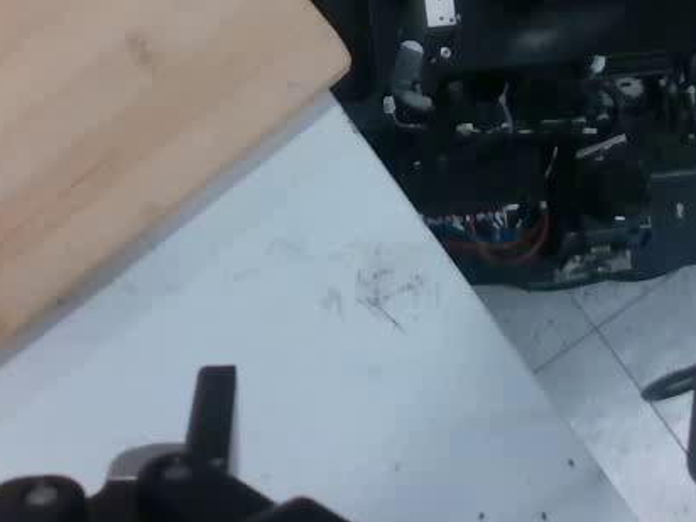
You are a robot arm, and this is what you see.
Question: At what distance from the camera does pixel 340,399 appear?
Answer: 16.9in.

Question: At what distance from the camera does pixel 78,36 appear?
Answer: 16.8in.

Question: At what distance from the camera does pixel 245,173 appear?
Answer: 17.3in.

Question: At what distance from the camera does pixel 225,360 appear?
Answer: 16.8in.

Question: At what distance from the camera does pixel 107,4 appear?
Answer: 16.9in.

Question: At what distance from the camera does pixel 296,418 appear?
Answer: 16.8in.

